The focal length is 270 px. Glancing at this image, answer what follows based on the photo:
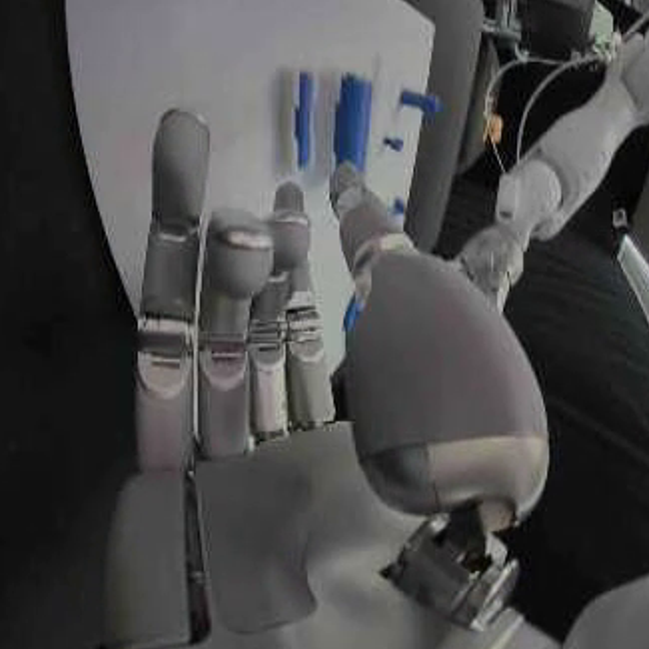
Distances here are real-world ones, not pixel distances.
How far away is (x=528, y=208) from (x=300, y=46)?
367 mm

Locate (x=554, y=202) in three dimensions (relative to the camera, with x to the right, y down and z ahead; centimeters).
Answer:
(33.6, -12.9, 28.8)

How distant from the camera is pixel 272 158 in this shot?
0.512 feet

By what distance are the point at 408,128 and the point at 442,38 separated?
0.512 ft

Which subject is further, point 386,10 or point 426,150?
point 426,150

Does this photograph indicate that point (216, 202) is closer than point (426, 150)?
Yes

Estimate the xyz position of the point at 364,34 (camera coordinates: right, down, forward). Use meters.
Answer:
(0.032, -0.186, 0.163)

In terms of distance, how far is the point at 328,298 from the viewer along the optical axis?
29.6 cm

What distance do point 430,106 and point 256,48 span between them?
19.3 cm

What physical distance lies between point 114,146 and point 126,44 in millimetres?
35

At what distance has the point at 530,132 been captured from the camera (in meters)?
1.966

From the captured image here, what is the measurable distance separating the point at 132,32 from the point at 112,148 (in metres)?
0.041

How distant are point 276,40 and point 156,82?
0.073 metres

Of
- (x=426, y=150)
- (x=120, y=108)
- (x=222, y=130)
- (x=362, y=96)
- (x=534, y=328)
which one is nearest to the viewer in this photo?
(x=120, y=108)

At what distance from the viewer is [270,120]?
0.464 feet

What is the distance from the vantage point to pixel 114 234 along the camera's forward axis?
0.331 feet

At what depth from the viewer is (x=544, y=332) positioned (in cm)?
125.1

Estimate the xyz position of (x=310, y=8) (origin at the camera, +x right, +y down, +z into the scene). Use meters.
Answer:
(-0.010, -0.156, 0.119)

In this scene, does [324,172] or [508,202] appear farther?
[508,202]

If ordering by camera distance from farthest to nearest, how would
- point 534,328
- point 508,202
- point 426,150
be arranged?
point 534,328 > point 426,150 > point 508,202

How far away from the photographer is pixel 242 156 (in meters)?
0.138

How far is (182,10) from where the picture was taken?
74 millimetres

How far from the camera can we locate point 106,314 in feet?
0.376
